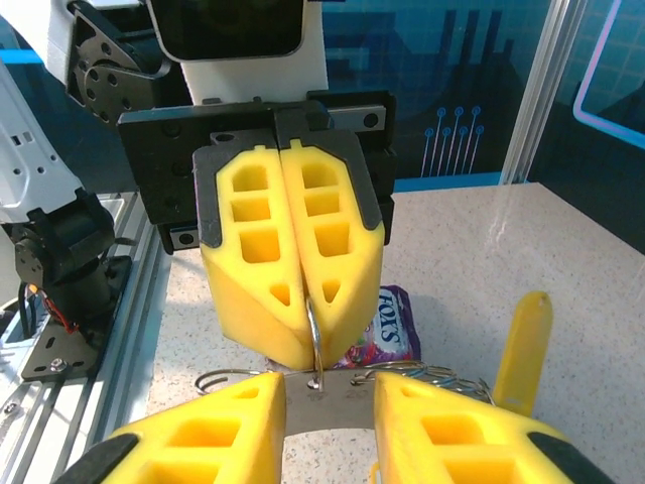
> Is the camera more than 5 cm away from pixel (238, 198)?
Yes
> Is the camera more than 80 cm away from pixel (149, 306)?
No
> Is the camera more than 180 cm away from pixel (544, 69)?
No
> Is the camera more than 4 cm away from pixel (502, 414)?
Yes
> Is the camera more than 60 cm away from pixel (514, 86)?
Yes
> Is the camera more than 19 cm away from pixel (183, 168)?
No
